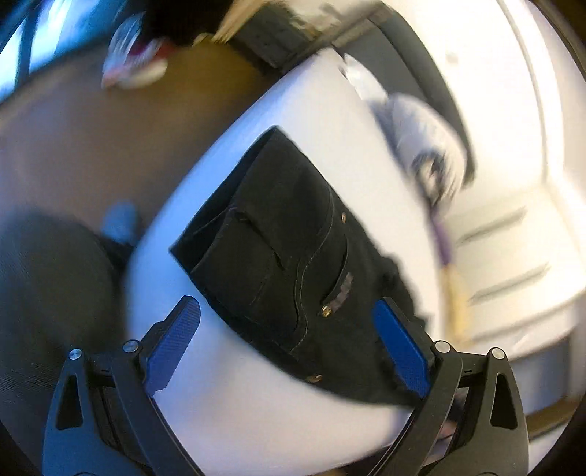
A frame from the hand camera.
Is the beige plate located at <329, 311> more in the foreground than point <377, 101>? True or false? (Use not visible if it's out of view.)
not visible
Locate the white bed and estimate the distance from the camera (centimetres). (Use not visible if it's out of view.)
<322, 121>, 44.8 cm
